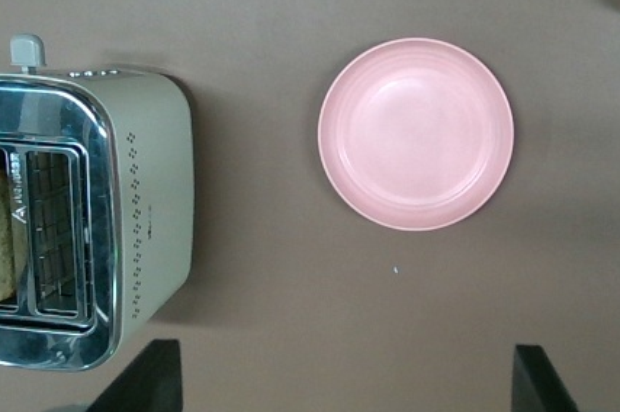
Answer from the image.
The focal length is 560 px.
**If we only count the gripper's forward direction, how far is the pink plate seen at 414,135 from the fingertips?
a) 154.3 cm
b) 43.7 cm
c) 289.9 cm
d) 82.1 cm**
b)

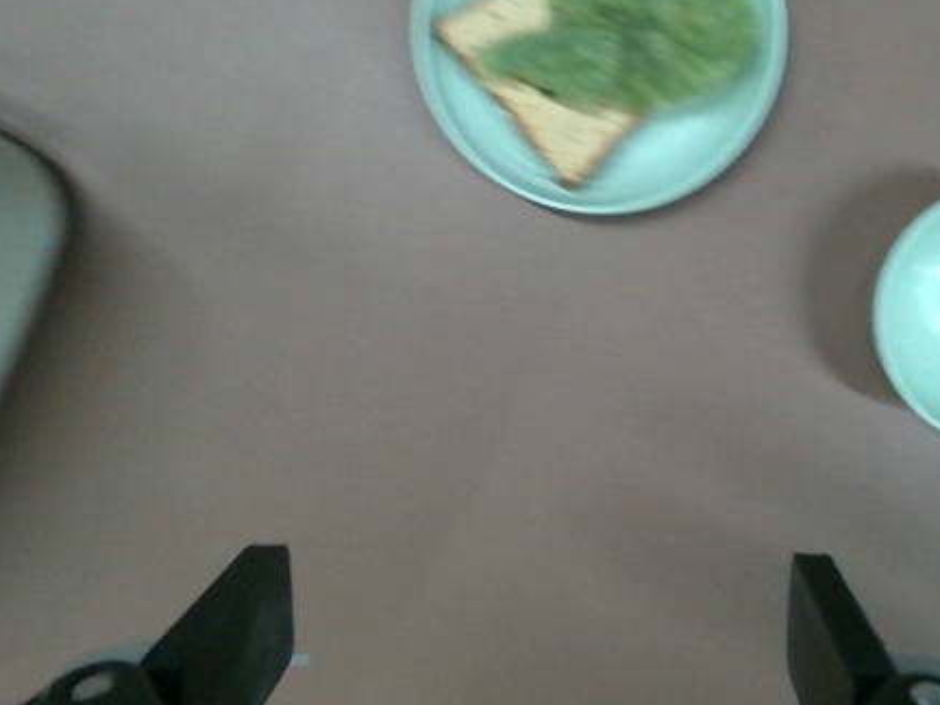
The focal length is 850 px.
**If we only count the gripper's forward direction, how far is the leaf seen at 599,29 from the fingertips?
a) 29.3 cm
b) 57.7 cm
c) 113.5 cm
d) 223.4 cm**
a)

